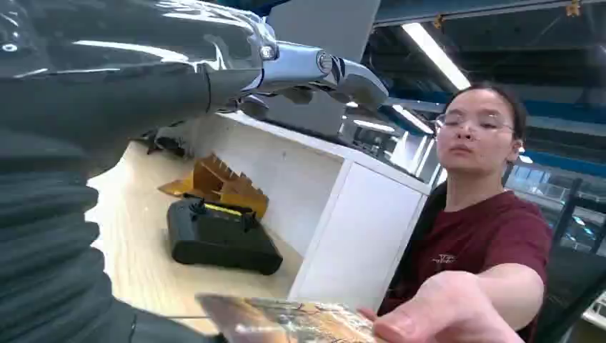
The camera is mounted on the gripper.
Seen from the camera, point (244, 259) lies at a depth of 0.496 meters.
